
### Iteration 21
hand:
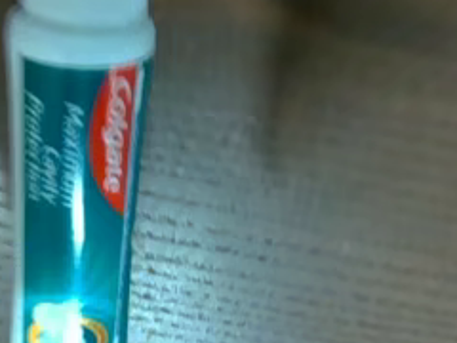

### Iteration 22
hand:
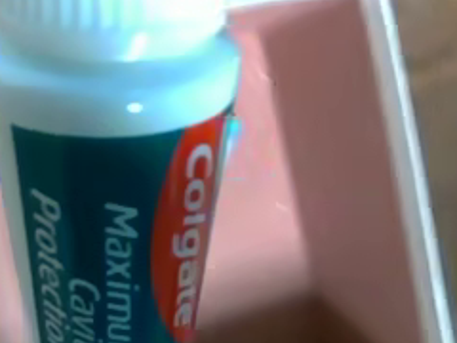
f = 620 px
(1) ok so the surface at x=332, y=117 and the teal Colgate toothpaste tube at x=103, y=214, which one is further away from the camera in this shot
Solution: the surface at x=332, y=117
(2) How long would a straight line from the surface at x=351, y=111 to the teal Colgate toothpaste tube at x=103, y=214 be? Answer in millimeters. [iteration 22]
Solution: 252 mm
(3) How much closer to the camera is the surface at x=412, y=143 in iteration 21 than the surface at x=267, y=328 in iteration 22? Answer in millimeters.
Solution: 219 mm
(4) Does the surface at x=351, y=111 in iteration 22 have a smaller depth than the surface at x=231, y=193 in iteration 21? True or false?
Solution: false
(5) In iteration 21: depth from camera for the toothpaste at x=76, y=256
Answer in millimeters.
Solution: 100 mm
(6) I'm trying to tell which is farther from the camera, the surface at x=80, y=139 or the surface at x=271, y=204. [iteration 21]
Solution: the surface at x=271, y=204
